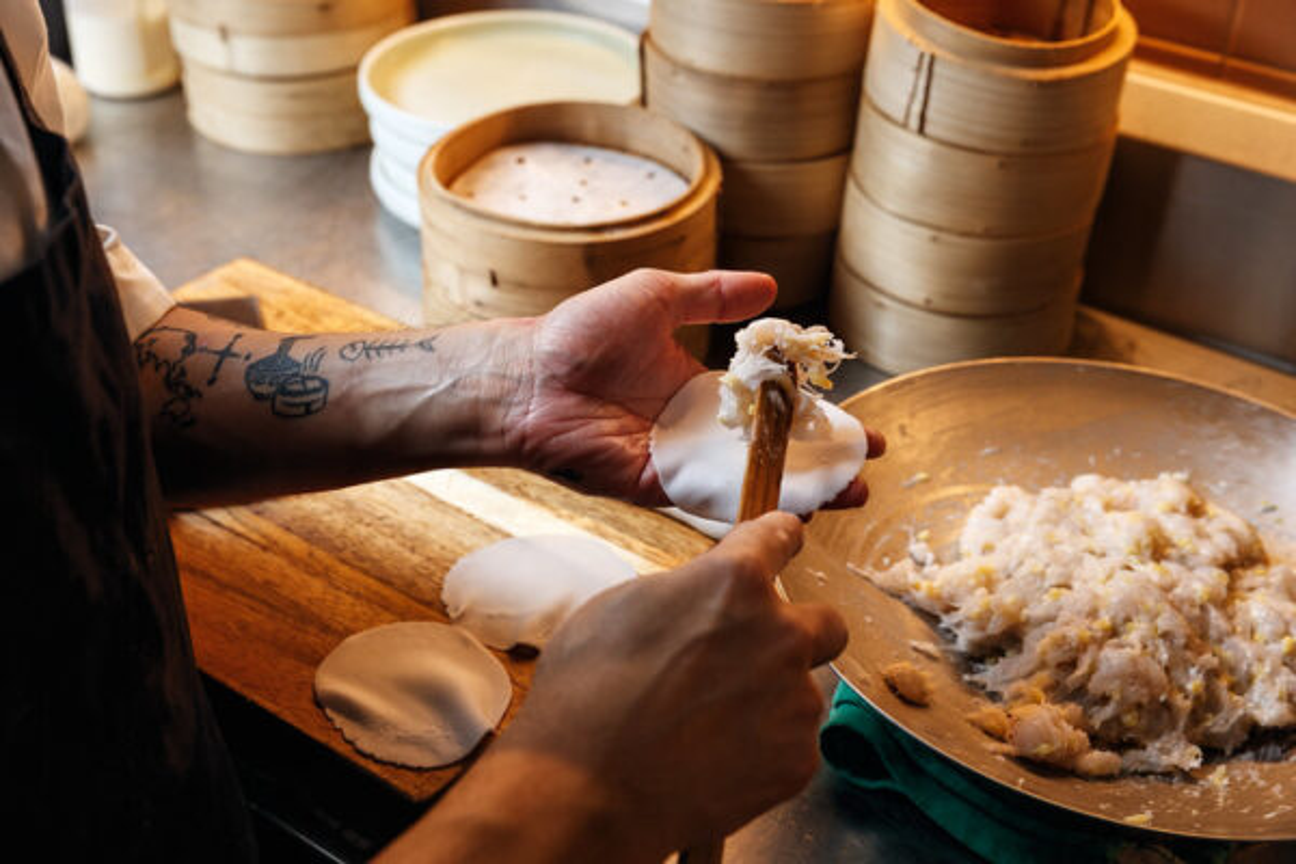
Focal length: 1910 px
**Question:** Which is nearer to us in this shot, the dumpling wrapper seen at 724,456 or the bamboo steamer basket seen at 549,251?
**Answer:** The dumpling wrapper.

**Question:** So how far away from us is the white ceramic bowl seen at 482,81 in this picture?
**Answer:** 129.5cm.

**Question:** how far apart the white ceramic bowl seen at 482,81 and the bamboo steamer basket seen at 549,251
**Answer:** 28.9cm.

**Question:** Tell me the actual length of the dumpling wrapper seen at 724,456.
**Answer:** 9.8cm.

